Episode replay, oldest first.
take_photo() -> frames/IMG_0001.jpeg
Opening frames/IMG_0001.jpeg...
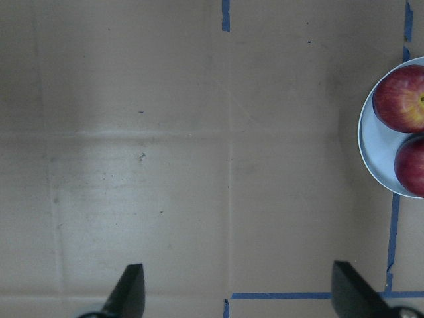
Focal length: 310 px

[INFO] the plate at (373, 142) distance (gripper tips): 12.9 in
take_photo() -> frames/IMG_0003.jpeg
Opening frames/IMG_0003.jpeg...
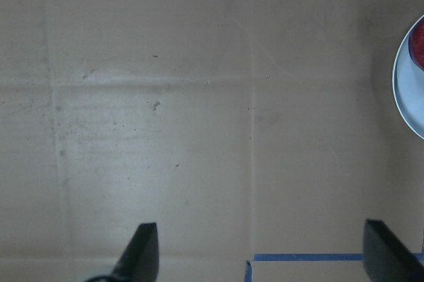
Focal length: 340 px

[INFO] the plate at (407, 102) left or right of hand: right
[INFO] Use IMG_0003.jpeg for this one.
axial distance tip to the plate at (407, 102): 10.1 in
